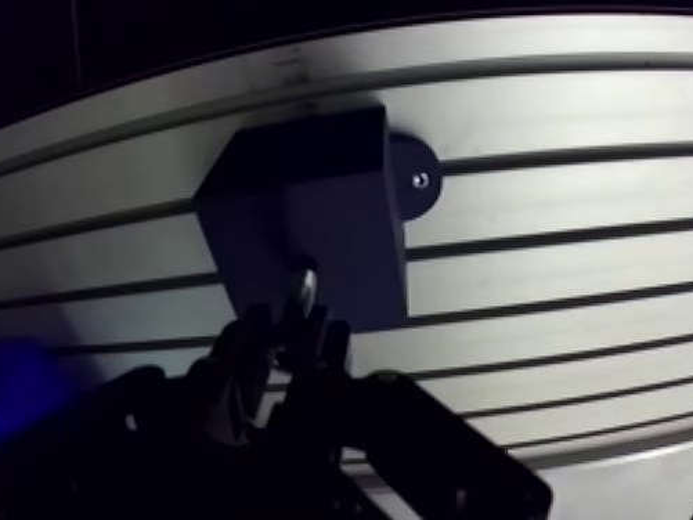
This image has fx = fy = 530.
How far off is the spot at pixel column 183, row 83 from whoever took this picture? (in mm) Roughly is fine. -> 239 mm
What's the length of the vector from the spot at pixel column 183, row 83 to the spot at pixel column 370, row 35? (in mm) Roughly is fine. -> 92 mm
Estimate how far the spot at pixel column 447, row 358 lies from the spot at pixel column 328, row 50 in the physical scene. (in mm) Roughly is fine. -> 207 mm
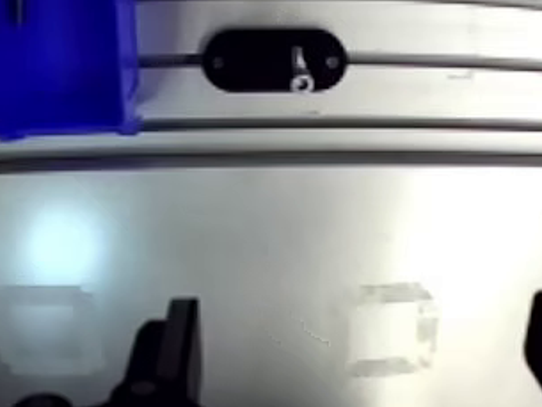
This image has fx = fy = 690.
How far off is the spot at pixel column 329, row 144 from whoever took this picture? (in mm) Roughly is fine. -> 526 mm
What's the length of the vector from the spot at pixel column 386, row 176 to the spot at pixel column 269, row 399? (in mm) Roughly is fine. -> 240 mm
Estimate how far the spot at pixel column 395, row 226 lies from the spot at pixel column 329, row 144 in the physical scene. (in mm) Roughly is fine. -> 87 mm
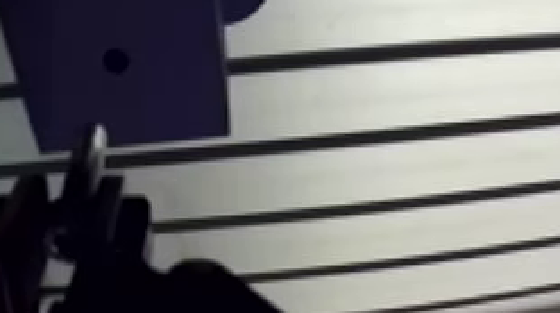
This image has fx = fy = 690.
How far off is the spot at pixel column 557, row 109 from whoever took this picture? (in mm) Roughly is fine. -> 352 mm
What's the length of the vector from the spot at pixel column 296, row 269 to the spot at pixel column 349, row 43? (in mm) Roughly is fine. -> 155 mm
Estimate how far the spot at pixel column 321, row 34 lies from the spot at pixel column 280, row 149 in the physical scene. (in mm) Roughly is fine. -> 70 mm
